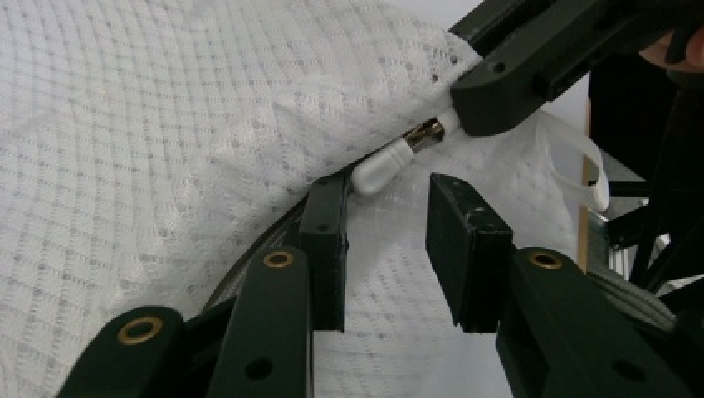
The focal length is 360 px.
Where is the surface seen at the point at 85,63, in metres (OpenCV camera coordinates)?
(-0.124, -0.063, 0.167)

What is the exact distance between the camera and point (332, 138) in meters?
0.10

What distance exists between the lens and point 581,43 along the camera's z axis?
0.319ft

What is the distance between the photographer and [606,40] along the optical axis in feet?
0.31

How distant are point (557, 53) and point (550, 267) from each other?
64 millimetres

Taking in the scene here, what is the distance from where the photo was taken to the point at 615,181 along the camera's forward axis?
3.902 feet

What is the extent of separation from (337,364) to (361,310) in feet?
0.07

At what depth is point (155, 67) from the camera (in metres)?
0.18

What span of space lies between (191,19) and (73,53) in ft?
0.19

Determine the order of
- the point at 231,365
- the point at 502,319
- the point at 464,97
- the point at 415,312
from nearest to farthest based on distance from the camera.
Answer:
1. the point at 231,365
2. the point at 502,319
3. the point at 464,97
4. the point at 415,312

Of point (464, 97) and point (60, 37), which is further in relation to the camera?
point (60, 37)

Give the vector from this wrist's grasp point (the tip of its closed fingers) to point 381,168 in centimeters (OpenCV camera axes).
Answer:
(-0.1, -1.6, -0.1)

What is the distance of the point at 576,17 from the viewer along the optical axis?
0.09m

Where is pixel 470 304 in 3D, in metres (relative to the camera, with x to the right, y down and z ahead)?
(0.024, 0.021, 0.071)

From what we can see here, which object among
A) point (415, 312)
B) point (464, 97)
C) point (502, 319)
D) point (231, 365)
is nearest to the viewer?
point (231, 365)

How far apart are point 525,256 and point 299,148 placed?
0.06 m

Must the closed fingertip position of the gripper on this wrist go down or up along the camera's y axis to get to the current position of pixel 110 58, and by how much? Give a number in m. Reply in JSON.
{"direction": "up", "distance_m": 0.074}

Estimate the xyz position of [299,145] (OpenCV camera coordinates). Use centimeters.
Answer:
(-1.4, -1.4, 9.7)

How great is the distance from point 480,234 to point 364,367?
0.09 metres

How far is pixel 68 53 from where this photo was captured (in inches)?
6.54

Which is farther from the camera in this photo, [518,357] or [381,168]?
[381,168]

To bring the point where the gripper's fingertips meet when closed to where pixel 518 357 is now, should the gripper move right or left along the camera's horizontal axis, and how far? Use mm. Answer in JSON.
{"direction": "right", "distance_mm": 20}

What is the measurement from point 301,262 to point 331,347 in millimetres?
79

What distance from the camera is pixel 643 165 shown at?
1.23 m

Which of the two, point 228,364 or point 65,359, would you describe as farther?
point 65,359

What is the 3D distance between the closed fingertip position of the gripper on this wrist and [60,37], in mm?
177

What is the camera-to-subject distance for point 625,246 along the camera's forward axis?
119.7 cm
